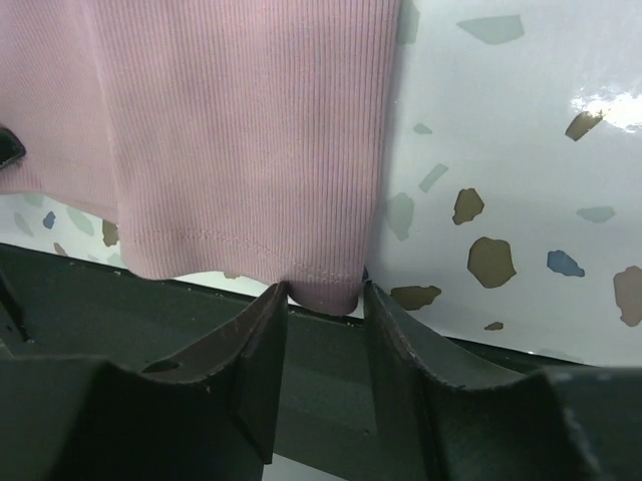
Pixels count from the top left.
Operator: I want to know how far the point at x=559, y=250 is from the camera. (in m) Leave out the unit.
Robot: 0.116
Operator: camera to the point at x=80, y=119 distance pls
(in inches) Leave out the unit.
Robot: 6.1
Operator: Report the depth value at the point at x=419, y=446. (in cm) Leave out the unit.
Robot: 7.1
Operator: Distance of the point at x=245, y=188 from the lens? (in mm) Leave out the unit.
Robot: 140
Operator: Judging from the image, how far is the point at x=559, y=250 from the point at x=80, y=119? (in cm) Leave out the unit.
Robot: 17.9
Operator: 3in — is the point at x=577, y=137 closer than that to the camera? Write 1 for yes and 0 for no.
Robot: 0
